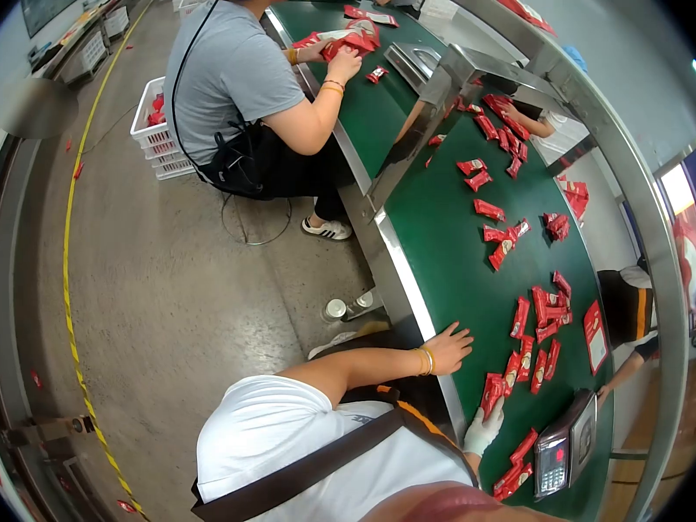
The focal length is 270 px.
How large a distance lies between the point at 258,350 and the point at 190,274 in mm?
471

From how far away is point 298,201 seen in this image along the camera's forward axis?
4.382ft

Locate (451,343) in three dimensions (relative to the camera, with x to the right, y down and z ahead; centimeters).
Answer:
(23.5, 18.5, 55.0)

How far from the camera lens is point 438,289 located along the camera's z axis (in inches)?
25.67

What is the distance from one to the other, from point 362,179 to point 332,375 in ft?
1.597

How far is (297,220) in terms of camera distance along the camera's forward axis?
1291 millimetres

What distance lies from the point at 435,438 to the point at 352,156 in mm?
653

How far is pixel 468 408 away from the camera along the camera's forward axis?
0.548m

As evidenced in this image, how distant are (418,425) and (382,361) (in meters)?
0.179

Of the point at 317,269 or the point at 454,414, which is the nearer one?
the point at 454,414

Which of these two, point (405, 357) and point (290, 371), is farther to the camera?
point (405, 357)

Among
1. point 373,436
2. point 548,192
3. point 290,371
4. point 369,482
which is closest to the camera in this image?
point 369,482

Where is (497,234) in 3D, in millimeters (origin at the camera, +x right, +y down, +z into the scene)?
(457, -79, 722)

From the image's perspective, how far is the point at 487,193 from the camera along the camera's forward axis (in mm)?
791

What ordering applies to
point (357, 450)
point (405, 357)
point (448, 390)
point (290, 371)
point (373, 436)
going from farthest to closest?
point (448, 390), point (405, 357), point (290, 371), point (373, 436), point (357, 450)

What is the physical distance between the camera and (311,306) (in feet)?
3.873

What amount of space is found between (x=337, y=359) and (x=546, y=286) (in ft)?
2.634

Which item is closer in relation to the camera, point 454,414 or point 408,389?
point 454,414

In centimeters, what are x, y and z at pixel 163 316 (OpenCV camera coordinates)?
(-84.8, 25.6, 100.0)

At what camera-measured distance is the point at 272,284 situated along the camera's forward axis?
1.155 m

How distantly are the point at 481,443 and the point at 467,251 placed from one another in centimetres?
52.0

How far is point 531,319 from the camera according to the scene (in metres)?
0.705

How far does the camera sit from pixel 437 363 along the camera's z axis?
1.735 feet
